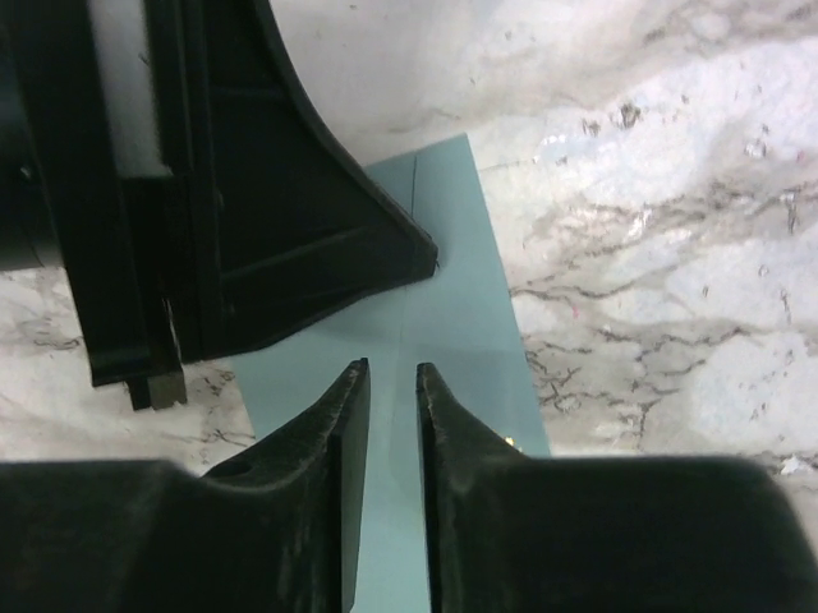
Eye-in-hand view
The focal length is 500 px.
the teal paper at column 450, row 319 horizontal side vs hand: Right
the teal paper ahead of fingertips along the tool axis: 3.4 cm
